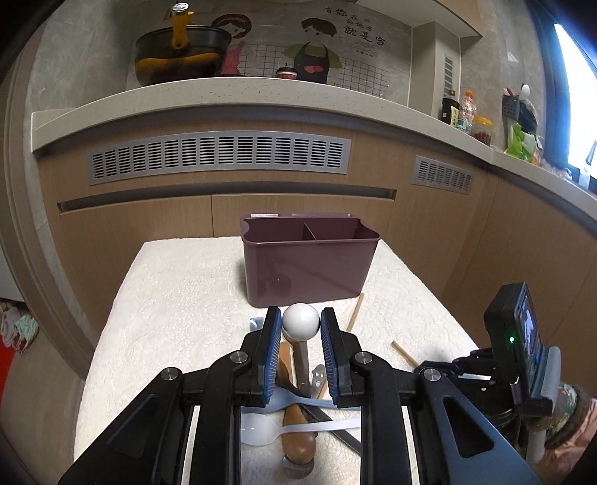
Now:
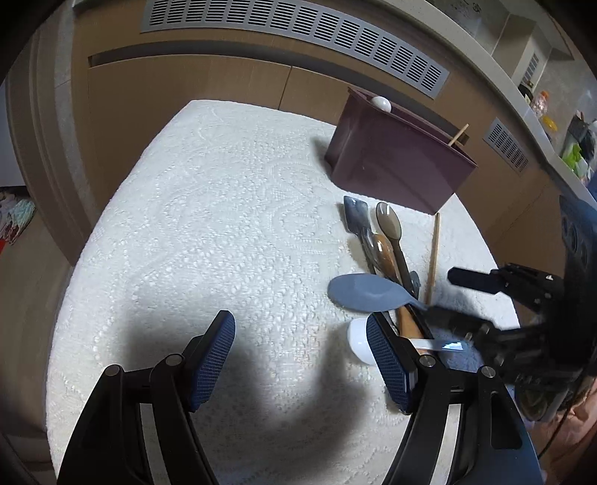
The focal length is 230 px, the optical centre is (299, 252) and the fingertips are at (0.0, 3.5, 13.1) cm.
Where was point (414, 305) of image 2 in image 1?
[303, 403]
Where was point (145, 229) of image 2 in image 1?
[120, 366]
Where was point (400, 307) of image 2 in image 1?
[289, 406]
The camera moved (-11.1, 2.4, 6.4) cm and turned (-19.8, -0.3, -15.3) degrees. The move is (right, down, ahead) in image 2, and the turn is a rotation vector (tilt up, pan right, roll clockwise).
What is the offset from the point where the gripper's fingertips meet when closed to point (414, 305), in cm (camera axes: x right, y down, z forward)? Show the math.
Match in image 1: (303, 403)
Lens distortion: too large to triangulate
Depth ≈ 16.4 cm
Right of the camera ≈ 9.3 cm
Down from the camera ≈ 4.3 cm
From the fingertips = (right, down, depth) - fingertips = (9.3, 4.3, 16.4) - (0.0, 3.5, 13.1) = (9.3, 0.8, 3.3) cm
Between the fingers? no
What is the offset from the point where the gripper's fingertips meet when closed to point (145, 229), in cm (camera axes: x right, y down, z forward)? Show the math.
Match in image 1: (120, 366)
Lens distortion: too large to triangulate
Depth ≈ 14.7 cm
Right of the camera ≈ -11.8 cm
Down from the camera ≈ -1.8 cm
From the fingertips = (right, down, depth) - fingertips = (-11.8, -1.8, 14.7) - (0.0, 3.5, 13.1) = (-11.8, -5.3, 1.6) cm
Between the fingers? no
